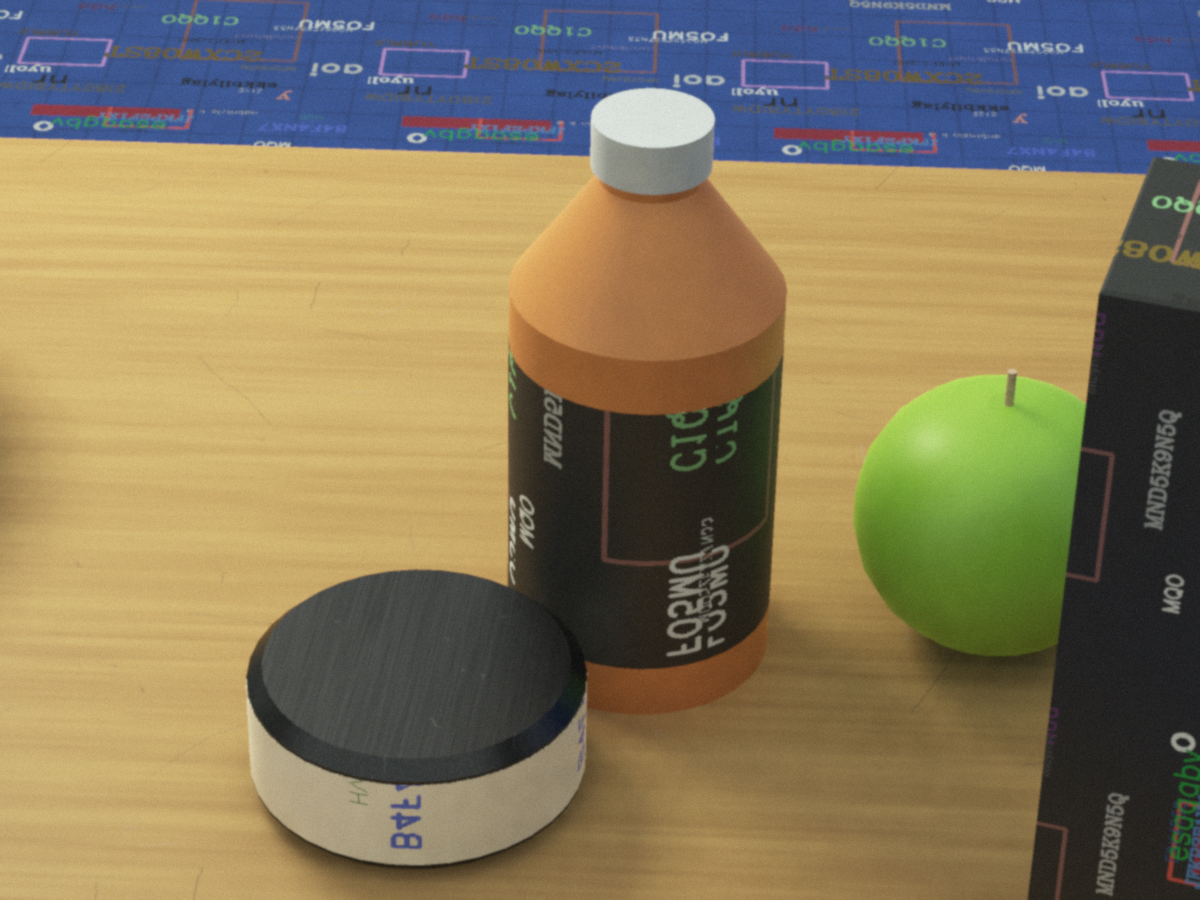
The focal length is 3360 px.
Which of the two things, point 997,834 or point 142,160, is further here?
point 142,160

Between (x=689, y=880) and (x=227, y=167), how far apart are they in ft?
1.25

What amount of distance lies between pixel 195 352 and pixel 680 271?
24.7 cm

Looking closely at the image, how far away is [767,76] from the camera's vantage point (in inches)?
124.29

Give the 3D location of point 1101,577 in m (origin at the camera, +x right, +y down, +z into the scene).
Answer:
(0.103, 0.026, 0.693)

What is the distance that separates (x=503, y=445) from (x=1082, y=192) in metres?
0.24

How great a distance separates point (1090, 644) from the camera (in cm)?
70.3

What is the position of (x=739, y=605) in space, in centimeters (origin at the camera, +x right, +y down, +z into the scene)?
(3.6, 4.0, 87.0)

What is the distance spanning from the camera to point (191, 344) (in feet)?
3.35

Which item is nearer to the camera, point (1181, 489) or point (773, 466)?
point (1181, 489)

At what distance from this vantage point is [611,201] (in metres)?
0.82

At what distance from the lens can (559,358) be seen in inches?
32.41

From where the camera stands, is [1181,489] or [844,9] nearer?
[1181,489]

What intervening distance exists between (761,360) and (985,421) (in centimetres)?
7.1

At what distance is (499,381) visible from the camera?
100.7cm

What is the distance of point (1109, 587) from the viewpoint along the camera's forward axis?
69.3 cm

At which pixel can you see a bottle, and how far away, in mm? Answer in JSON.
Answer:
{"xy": [647, 415], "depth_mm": 823}

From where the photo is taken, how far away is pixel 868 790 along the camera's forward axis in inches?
33.54
